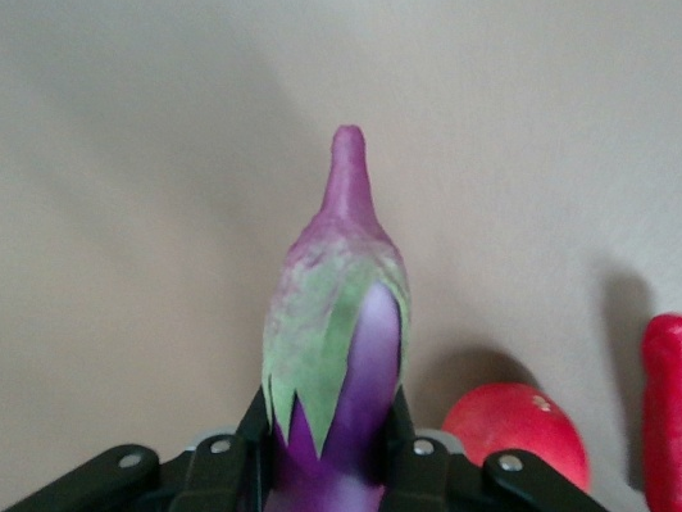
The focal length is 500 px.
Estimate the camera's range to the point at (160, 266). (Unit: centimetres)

31.9 centimetres

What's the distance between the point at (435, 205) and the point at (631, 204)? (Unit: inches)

4.1 inches

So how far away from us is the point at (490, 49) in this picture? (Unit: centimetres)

25.1 centimetres

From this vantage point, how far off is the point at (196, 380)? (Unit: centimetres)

33.2 centimetres

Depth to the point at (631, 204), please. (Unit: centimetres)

25.4 centimetres

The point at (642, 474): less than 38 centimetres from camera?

yes

